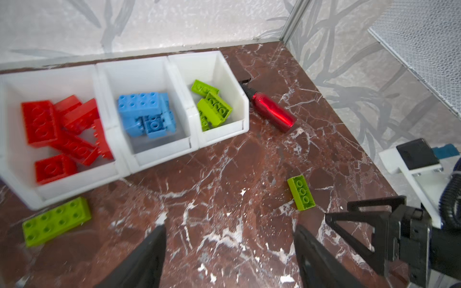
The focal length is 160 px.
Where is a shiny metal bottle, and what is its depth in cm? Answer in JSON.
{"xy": [272, 112], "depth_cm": 39.6}
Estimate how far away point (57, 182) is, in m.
0.223
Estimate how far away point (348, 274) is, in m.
0.060
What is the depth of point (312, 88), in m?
0.540
